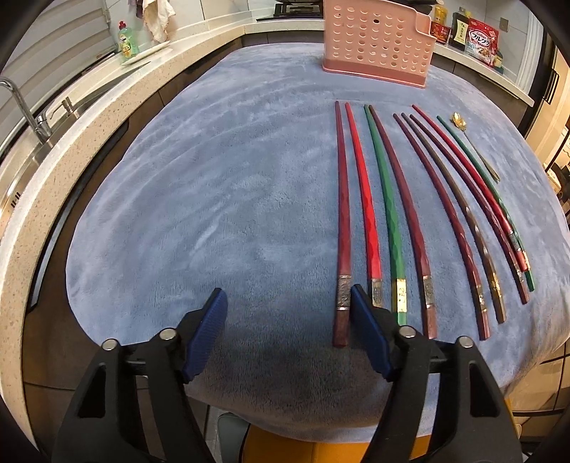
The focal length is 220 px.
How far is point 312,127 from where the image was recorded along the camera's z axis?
19.3 centimetres

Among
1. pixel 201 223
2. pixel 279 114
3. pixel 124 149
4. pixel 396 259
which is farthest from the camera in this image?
pixel 124 149

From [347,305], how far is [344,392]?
0.051 meters

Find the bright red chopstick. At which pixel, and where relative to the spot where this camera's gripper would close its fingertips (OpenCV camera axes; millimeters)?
(363, 199), offset (55, -57, 16)

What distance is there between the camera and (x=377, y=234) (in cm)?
13.3

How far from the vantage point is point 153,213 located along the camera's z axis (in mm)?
153

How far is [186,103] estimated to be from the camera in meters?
0.247

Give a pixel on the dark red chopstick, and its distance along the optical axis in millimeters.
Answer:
(343, 228), 138 millimeters

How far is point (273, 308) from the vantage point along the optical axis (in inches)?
4.59

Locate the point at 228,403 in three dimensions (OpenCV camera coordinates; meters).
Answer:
(-0.032, 0.095, 0.090)

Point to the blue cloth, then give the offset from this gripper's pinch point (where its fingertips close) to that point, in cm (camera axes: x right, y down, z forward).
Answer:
[214,199], offset (-5.3, -5.8, 2.5)

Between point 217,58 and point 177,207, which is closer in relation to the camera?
point 177,207

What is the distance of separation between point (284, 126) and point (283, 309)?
165 millimetres

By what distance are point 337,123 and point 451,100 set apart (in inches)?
10.97

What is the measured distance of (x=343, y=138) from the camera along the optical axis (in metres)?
0.183

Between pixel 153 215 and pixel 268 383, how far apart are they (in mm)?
145

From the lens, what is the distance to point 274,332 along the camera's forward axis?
110mm

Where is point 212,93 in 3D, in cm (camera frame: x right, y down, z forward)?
(-10.3, -19.4, 25.4)

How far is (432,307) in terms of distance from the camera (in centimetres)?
10.5

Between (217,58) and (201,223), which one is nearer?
(201,223)
